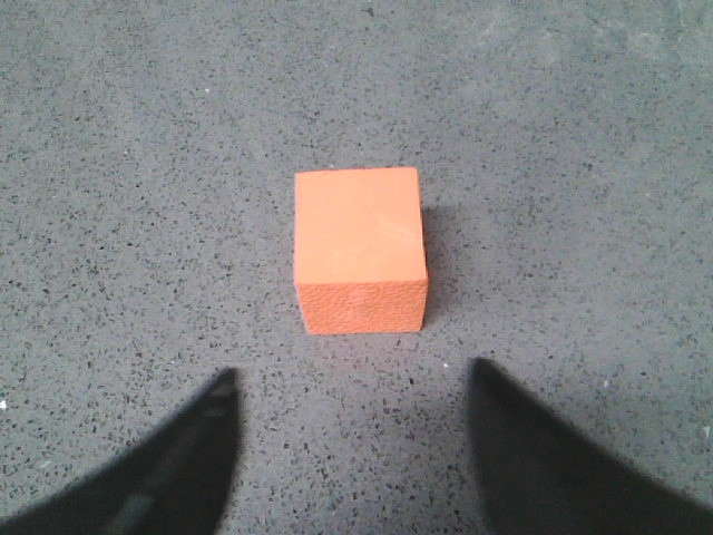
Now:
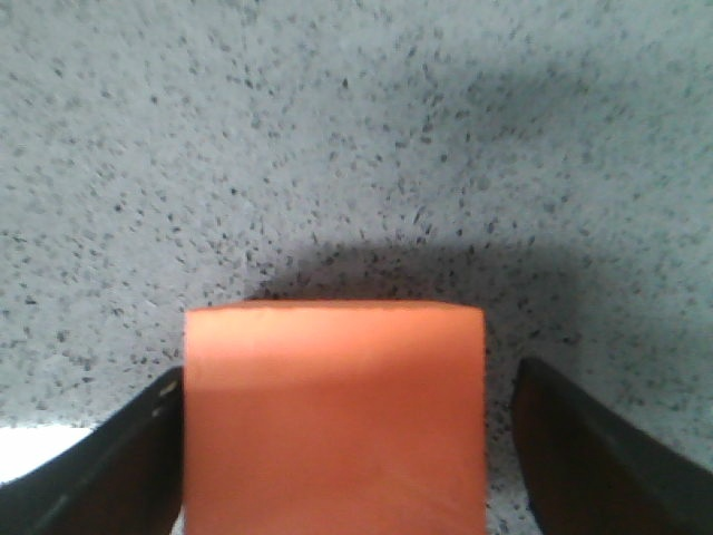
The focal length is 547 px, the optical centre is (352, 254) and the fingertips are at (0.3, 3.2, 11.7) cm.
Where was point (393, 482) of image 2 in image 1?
[383, 226]
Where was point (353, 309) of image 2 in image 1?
[363, 171]
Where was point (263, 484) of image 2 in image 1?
[329, 230]
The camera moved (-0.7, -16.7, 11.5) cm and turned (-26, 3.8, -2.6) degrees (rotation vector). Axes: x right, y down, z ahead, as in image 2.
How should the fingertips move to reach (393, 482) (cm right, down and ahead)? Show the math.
In image 1: (383, 226)
Lens distortion: small
Without the rotation = (383, 226) rotated by (26, -3.8, 2.6) degrees = (355, -47)
Parallax in y = -47 − 482 = -529 px
Pixels from centre = -47 − 254 = -301 px
Depth = (focal length × move down − pixels from centre × move ahead) ÷ parallax = (547 × (-16.7) − (-301) × 11.5) ÷ (-529) = (-9134.9 − (-3461.5)) ÷ (-529) = -5673.4 ÷ (-529) = 10.7 cm
Right of the camera = (x − centre x) × depth ÷ focal length = (393 − 352) × 10.7 ÷ 547 = 0.8 cm
Down from the camera = (y − centre y) × depth ÷ focal length = (482 − 254) × 10.7 ÷ 547 = 4.5 cm
From the fingertips = (right, down, depth) − fingertips = (0.8, 4.5, 10.7) − (0.3, 3.2, 11.7) = (0.5, 1.3, -1.0) cm
Between the fingers? yes
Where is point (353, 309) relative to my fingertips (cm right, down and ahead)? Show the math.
In image 1: (363, 171)
Lens distortion: small
Without the rotation = (363, 171) rotated by (26, -3.8, 2.6) degrees = (336, -124)
Parallax in y = -124 − 309 = -433 px
Pixels from centre = -124 − 254 = -378 px
Depth = (focal length × move down − pixels from centre × move ahead) ÷ parallax = (547 × (-16.7) − (-378) × 11.5) ÷ (-433) = (-9134.9 − (-4347)) ÷ (-433) = -4787.9 ÷ (-433) = 11.1 cm
Right of the camera = (x − centre x) × depth ÷ focal length = (353 − 352) × 11.1 ÷ 547 = 0.0 cm
Down from the camera = (y − centre y) × depth ÷ focal length = (309 − 254) × 11.1 ÷ 547 = 1.1 cm
From the fingertips = (right, down, depth) − fingertips = (0.0, 1.1, 11.1) − (0.3, 3.2, 11.7) = (-0.3, -2.1, -0.6) cm
Between the fingers? no
